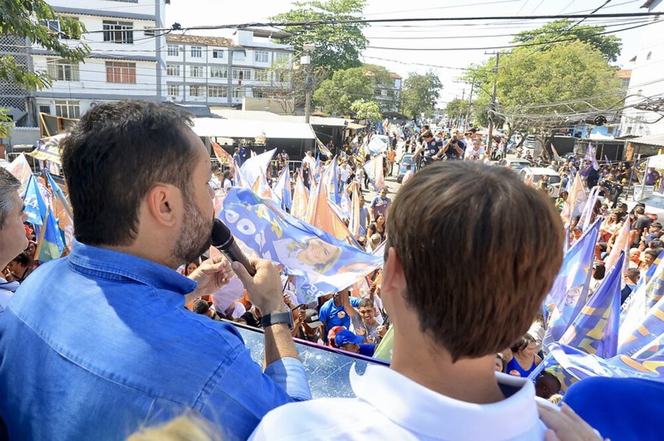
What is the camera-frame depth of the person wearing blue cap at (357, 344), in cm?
446.3
